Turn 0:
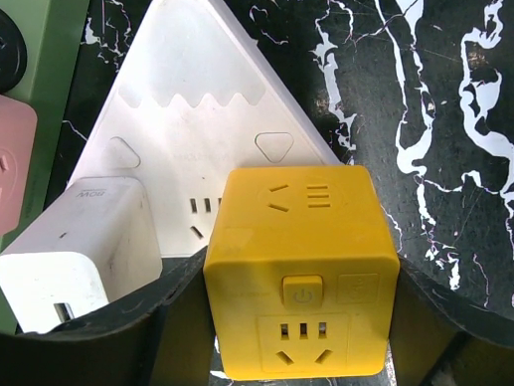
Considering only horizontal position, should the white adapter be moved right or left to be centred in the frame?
Right
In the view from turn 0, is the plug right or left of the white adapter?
Right
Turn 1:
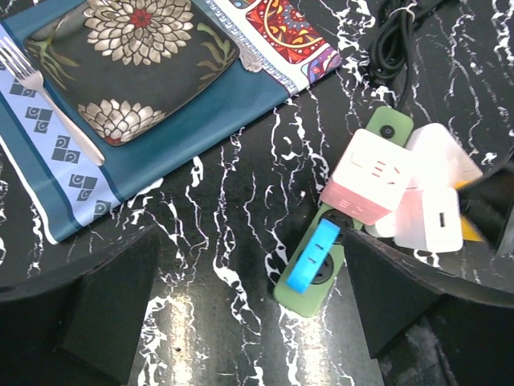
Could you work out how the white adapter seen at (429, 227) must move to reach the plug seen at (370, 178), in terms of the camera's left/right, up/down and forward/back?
Left by 1.9 inches / up by 1.6 inches / forward by 0.2 inches
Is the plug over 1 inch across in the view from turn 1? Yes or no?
Yes
